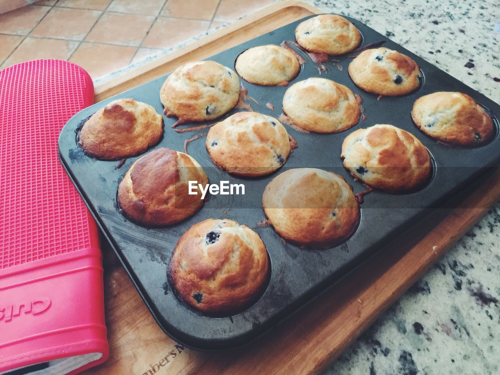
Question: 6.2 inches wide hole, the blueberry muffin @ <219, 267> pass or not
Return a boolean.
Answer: true

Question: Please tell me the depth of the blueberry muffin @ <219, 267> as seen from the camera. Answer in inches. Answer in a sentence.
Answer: The blueberry muffin @ <219, 267> has a depth from the camera of 11.7 inches.

